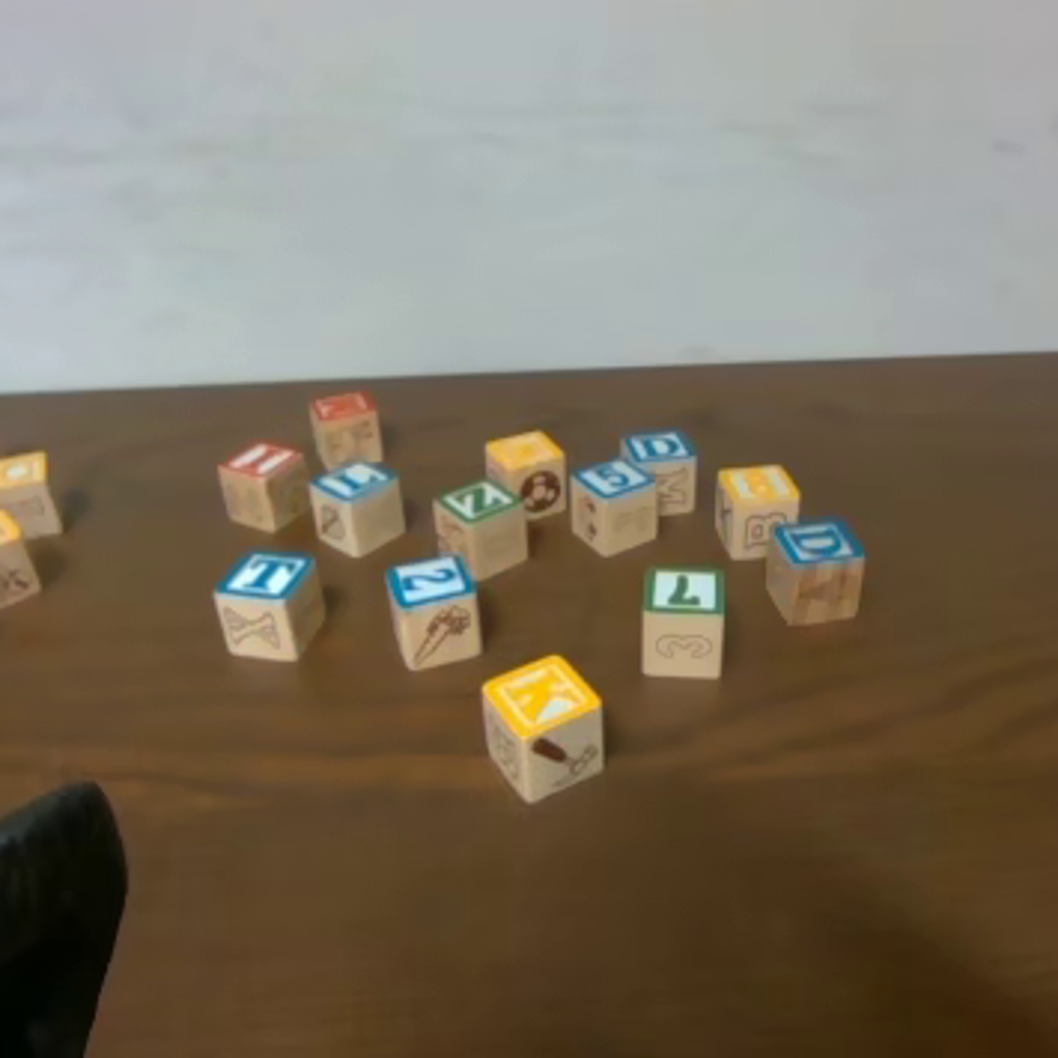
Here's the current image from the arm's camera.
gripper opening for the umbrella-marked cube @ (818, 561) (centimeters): 4
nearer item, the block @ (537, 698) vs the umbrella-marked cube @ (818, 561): block
